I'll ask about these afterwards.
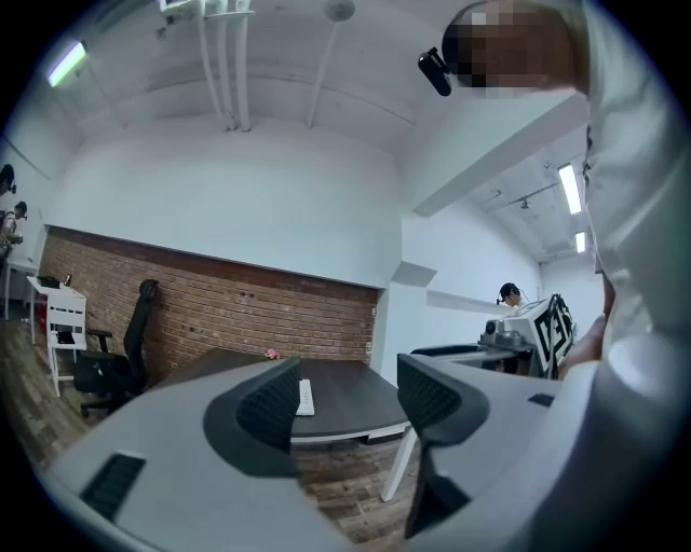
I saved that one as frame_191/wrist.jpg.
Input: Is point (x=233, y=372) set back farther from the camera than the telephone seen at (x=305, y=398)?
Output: No.
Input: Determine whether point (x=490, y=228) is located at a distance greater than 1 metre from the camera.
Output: Yes.
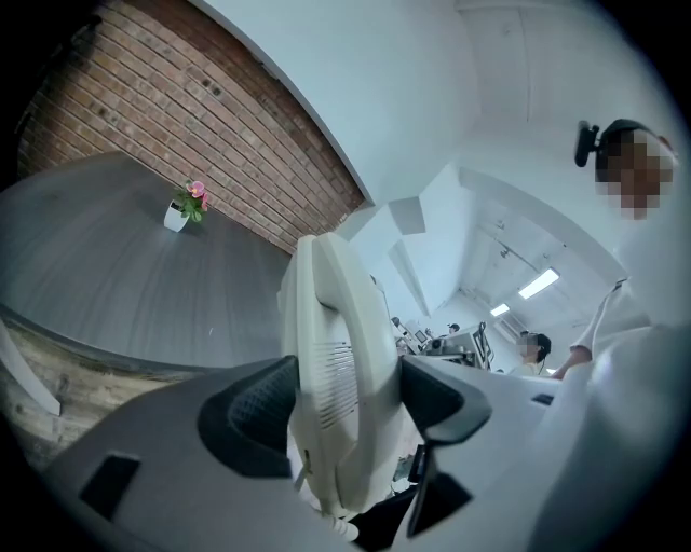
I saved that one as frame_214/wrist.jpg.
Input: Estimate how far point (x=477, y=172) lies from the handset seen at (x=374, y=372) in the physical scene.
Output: Approximately 1.49 metres.
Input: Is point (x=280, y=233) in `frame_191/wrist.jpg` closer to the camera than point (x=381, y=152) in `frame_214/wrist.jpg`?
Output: No.
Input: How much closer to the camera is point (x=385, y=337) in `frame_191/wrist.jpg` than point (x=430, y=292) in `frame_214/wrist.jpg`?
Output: 1.87 metres.
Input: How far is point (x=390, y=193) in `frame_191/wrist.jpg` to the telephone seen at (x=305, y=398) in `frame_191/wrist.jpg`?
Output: Approximately 1.85 metres.
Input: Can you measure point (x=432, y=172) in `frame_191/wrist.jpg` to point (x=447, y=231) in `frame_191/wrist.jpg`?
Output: Approximately 0.87 metres.
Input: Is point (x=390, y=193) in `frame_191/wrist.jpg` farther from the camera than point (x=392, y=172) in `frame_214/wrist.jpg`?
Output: Yes.
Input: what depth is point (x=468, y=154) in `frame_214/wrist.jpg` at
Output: Approximately 0.92 metres.
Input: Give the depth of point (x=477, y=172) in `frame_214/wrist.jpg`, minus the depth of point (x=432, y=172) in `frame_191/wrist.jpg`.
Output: -0.25 metres.
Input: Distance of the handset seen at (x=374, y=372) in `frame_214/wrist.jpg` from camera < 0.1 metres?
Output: Yes.
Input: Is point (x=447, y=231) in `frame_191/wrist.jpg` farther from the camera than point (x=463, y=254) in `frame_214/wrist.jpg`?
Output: No.
